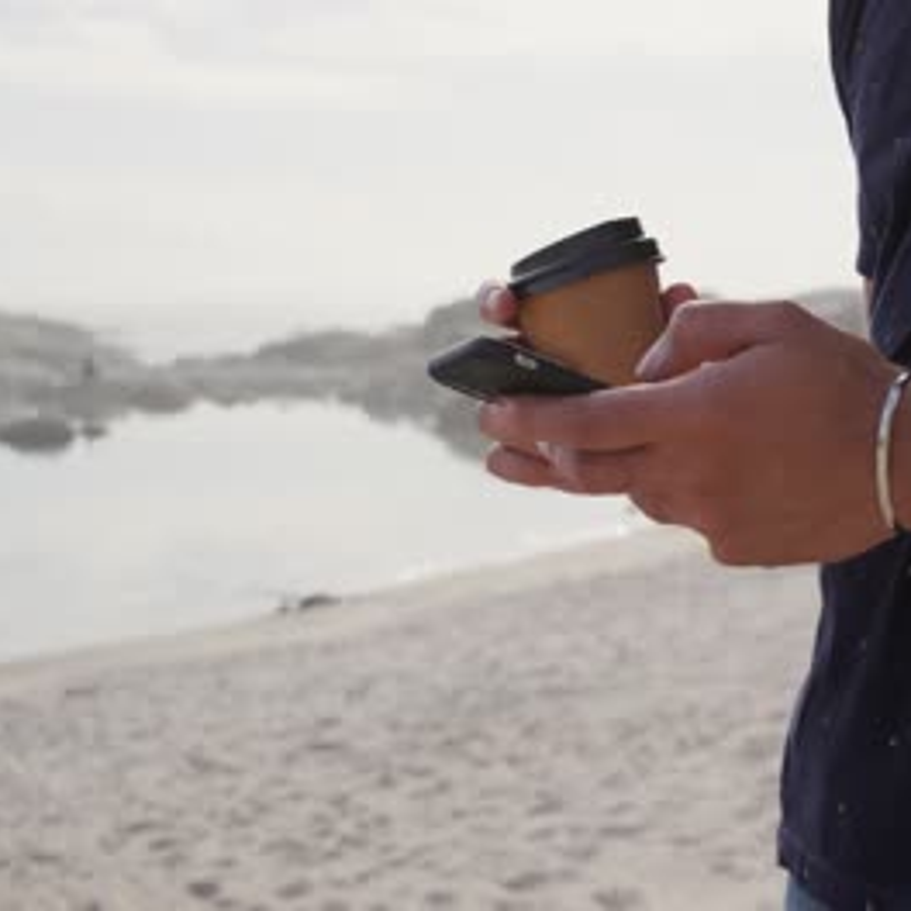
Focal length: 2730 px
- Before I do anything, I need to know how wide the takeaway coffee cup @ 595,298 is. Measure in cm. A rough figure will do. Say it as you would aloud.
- Seven centimetres.
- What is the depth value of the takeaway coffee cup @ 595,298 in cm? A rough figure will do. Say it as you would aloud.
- One hundred twenty centimetres.
